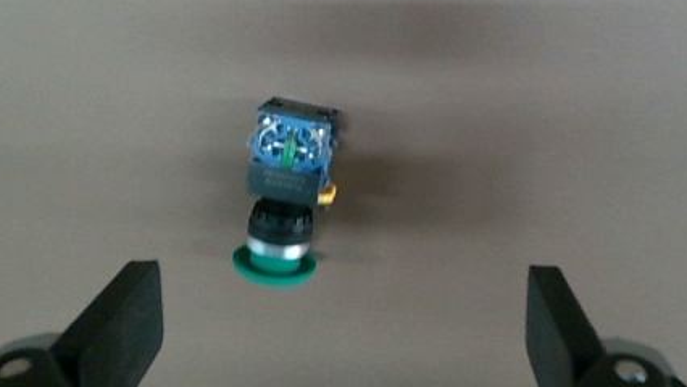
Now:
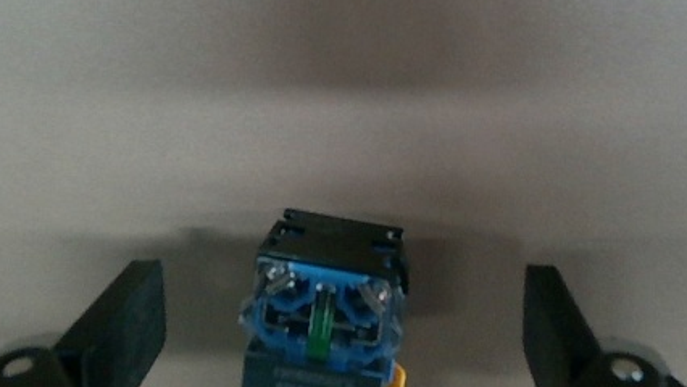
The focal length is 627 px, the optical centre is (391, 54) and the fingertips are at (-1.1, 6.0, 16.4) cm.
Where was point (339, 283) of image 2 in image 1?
[299, 126]
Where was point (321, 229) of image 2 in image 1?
[292, 105]
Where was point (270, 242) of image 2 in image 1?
[263, 106]
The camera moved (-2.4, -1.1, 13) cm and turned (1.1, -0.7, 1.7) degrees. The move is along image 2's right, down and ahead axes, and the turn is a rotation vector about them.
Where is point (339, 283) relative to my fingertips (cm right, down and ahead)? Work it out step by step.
Match in image 1: (299, 126)
Lens distortion: small
Without the rotation = (299, 126) rotated by (-1.1, 0.7, -1.7) degrees = (309, 141)
Shift in y = 141 − 283 = -142 px
Pixels from centre = 141 − 54 = 87 px
Depth = (focal length × move down − pixels from centre × move ahead) ÷ shift = (627 × (-1.1) − 87 × 13) ÷ (-142) = (-689.7 − 1131) ÷ (-142) = -1820.7 ÷ (-142) = 12.8 cm
Right of the camera = (x − centre x) × depth ÷ focal length = (339 − 391) × 12.8 ÷ 627 = -1.1 cm
Down from the camera = (y − centre y) × depth ÷ focal length = (283 − 54) × 12.8 ÷ 627 = 4.7 cm
From the fingertips = (right, down, depth) − fingertips = (-1.1, 4.7, 12.8) − (-1.1, 6.0, 16.4) = (0.0, -1.3, -3.6) cm
Between the fingers? maybe
